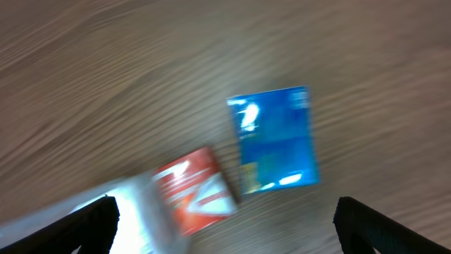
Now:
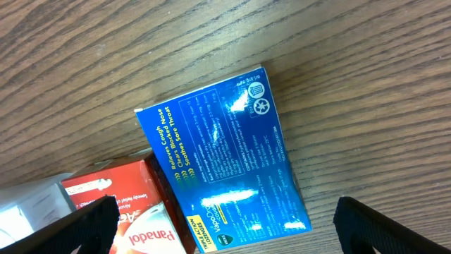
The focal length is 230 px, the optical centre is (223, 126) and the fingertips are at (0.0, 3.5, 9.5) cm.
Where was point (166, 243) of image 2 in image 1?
[222, 201]
